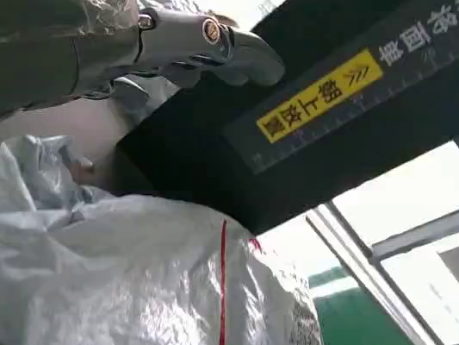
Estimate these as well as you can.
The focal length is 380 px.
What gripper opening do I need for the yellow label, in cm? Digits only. 2.0
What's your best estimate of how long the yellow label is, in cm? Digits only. 8.5
